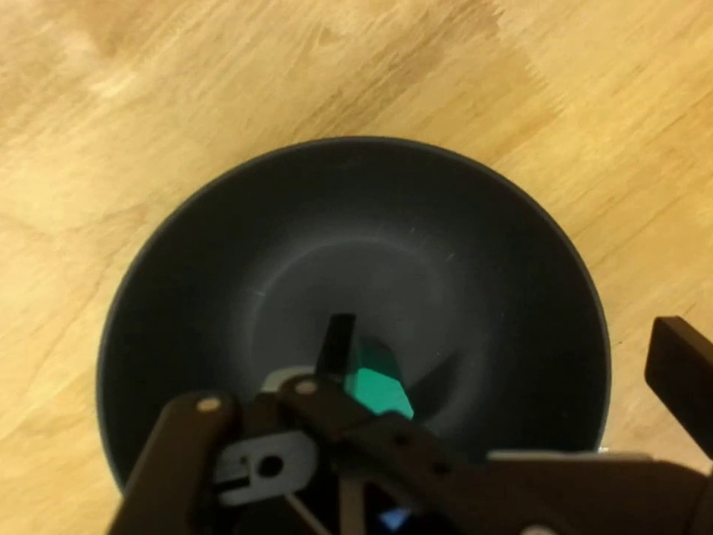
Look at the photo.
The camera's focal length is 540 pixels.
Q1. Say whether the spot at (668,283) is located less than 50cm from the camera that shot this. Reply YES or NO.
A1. YES.

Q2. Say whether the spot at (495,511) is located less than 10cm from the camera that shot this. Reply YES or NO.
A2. YES.

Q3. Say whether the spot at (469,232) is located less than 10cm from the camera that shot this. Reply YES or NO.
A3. NO.

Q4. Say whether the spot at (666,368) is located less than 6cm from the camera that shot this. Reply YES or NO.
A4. NO.

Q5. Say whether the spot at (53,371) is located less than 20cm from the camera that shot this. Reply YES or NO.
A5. NO.

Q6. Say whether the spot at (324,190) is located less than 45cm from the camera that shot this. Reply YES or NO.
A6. YES.

